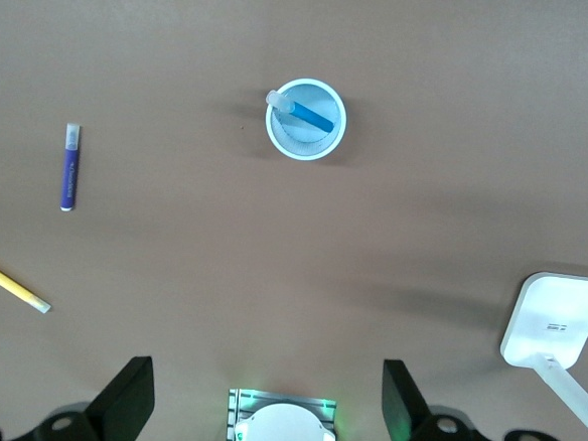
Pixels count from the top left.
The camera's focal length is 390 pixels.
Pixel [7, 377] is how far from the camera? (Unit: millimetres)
Pixel [7, 377] sits 720 mm from the camera.
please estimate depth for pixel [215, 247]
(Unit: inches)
Pixel [215, 247] appears at a camera distance of 24 in.
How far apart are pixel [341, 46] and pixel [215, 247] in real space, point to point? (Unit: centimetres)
A string stretched from pixel [341, 46] to pixel [215, 247] would measure 34 cm.
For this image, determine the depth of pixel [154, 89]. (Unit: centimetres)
Pixel [154, 89] sits 53 cm from the camera.
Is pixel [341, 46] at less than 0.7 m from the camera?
Yes
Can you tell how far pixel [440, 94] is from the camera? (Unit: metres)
From the viewpoint of this photo, pixel [440, 94] is 0.51 m away.
